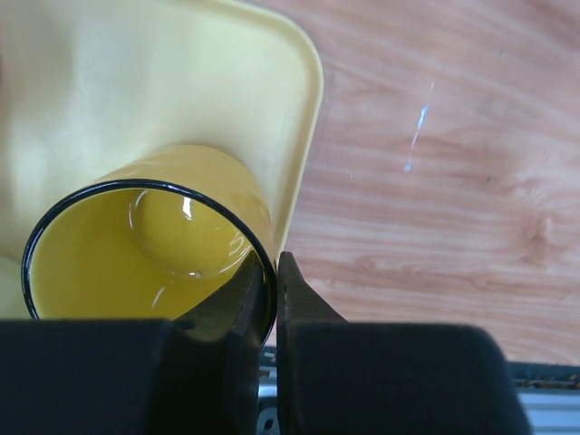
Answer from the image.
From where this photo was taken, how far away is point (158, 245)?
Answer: 19.2 centimeters.
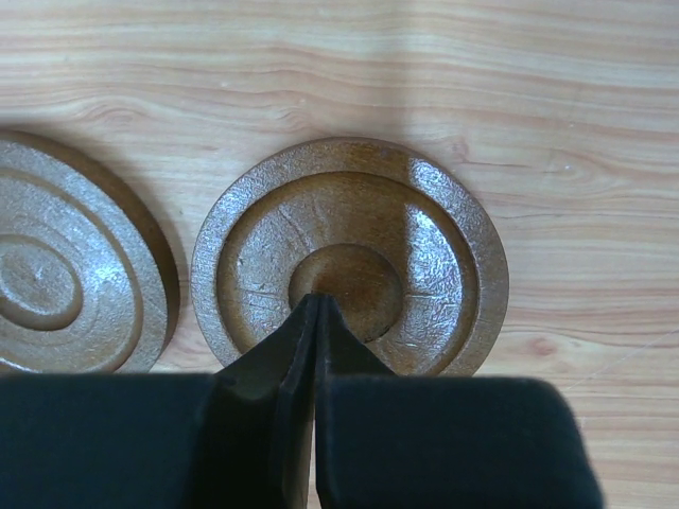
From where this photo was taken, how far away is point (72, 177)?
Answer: 13.2 centimeters.
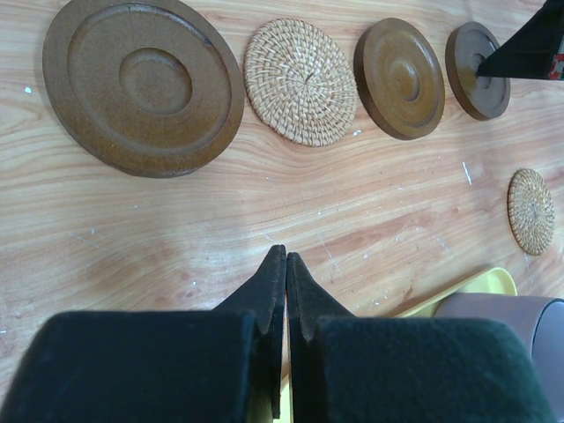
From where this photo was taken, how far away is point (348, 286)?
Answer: 26.8 centimeters.
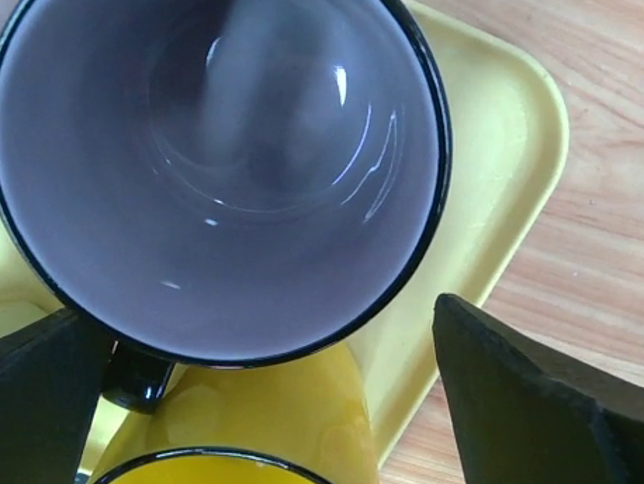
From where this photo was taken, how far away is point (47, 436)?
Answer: 10.6 centimeters.
